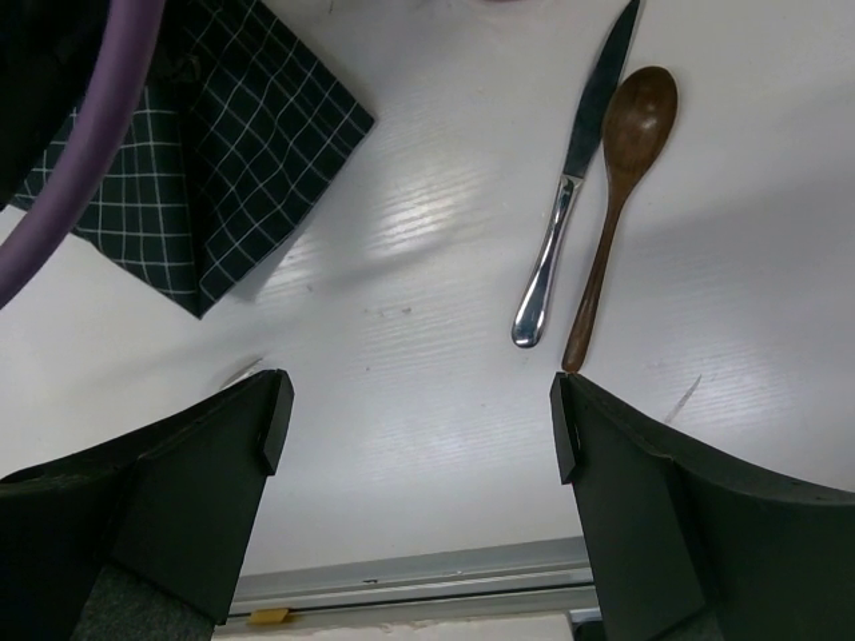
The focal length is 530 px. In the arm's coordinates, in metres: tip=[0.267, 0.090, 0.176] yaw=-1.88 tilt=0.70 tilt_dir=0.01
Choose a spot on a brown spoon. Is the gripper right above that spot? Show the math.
Brown spoon: pixel (643, 107)
Going straight down, the gripper lands at: (505, 292)
Offset right in the image ≈ 0.066 m
Offset up in the image ≈ 0.096 m
Image right, in the arm's axes = (cos(yaw), sin(yaw)) = (cos(-1.88), sin(-1.88)) = (-0.304, -0.953)
Image up, in the arm's axes = (-sin(yaw), cos(yaw)) = (0.953, -0.304)
Move = offset right · image right + offset up · image up = 0.066 · (-0.304, -0.953) + 0.096 · (0.953, -0.304) = (0.071, -0.092) m
Goal = tip + move = (0.267, 0.090) + (0.071, -0.092) = (0.338, -0.002) m
Distance to move = √(0.071² + (-0.092)²) = 0.116 m
Lined up (within 0.02 m)? 0.116 ≥ 0.02, so no
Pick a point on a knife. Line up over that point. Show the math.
Knife: pixel (529, 321)
Going straight down, the gripper lands at: (505, 292)
Offset right in the image ≈ 0.014 m
Offset up in the image ≈ -0.015 m
Image right, in the arm's axes = (cos(yaw), sin(yaw)) = (cos(-1.88), sin(-1.88)) = (-0.304, -0.953)
Image up, in the arm's axes = (-sin(yaw), cos(yaw)) = (0.953, -0.304)
Move = offset right · image right + offset up · image up = 0.014 · (-0.304, -0.953) + (-0.015) · (0.953, -0.304) = (-0.019, -0.009) m
Goal = tip + move = (0.267, 0.090) + (-0.019, -0.009) = (0.248, 0.081) m
Distance to move = √((-0.019)² + (-0.009)²) = 0.021 m
Lined up to begin with (within 0.02 m)? 0.021 ≥ 0.02, so no
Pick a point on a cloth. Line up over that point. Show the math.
Cloth: pixel (238, 139)
Going straight down, the gripper lands at: (505, 292)
Offset right in the image ≈ -0.156 m
Offset up in the image ≈ 0.088 m
Image right, in the arm's axes = (cos(yaw), sin(yaw)) = (cos(-1.88), sin(-1.88)) = (-0.304, -0.953)
Image up, in the arm's axes = (-sin(yaw), cos(yaw)) = (0.953, -0.304)
Move = offset right · image right + offset up · image up = -0.156 · (-0.304, -0.953) + 0.088 · (0.953, -0.304) = (0.131, 0.122) m
Goal = tip + move = (0.267, 0.090) + (0.131, 0.122) = (0.398, 0.212) m
Distance to move = √(0.131² + 0.122²) = 0.179 m
Lined up to begin with (within 0.02 m)? 0.179 ≥ 0.02, so no
